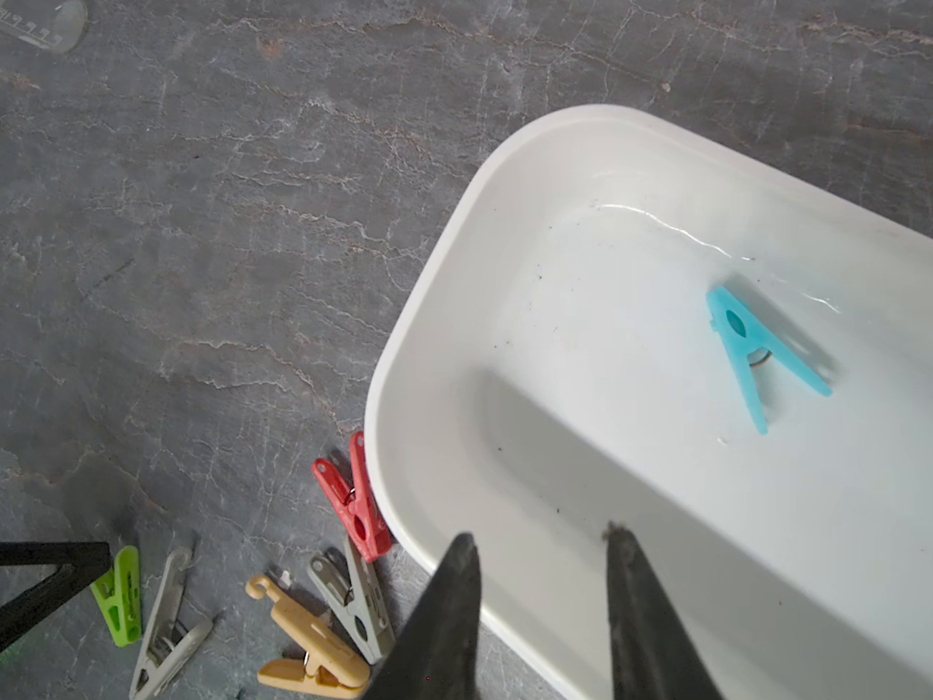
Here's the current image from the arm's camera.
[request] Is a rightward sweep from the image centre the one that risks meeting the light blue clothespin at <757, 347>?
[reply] yes
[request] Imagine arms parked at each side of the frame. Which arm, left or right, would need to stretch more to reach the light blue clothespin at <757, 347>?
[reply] left
